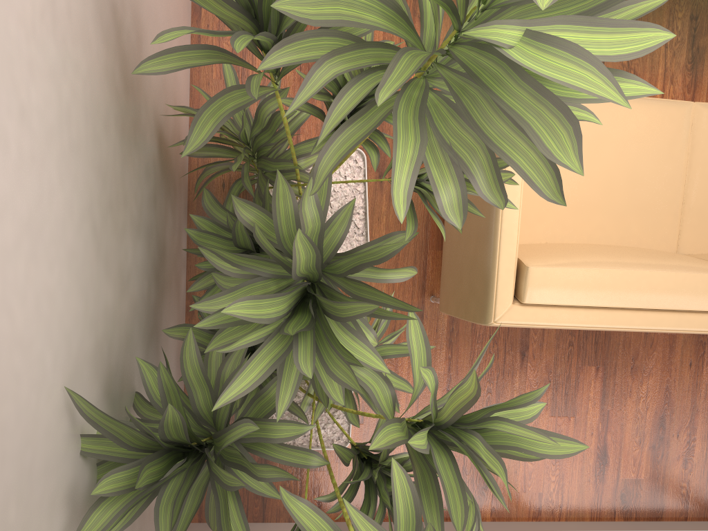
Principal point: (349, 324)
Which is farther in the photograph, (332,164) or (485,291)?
(485,291)

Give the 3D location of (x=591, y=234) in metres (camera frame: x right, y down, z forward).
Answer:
(0.93, -0.35, 2.35)

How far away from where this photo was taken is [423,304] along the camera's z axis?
2723mm

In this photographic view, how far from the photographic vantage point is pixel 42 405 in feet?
3.45

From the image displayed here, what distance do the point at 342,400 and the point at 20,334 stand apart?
0.71 meters

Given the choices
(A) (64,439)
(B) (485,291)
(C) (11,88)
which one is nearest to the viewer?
(C) (11,88)

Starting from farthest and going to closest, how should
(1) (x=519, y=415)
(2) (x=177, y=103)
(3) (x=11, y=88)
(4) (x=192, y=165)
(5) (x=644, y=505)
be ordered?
(5) (x=644, y=505) > (4) (x=192, y=165) > (2) (x=177, y=103) > (1) (x=519, y=415) > (3) (x=11, y=88)

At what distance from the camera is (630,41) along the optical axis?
2.94 ft

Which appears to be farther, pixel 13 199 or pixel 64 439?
pixel 64 439

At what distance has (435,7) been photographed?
100cm

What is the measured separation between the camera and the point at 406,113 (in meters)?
1.05

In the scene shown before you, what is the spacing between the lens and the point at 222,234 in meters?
1.93

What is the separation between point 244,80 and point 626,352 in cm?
210

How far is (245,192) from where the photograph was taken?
2.59 metres

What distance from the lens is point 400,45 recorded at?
2.59m

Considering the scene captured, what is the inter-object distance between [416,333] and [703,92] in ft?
7.25

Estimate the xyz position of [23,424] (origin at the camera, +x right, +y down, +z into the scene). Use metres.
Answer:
(-0.52, 0.16, 0.98)

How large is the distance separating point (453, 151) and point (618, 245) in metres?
1.39

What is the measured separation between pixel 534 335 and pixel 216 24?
1915 millimetres

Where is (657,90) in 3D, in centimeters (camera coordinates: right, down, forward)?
(47, -36, 93)

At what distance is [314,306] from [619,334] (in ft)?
6.55

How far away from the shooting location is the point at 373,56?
1032 millimetres

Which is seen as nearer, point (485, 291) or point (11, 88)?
point (11, 88)
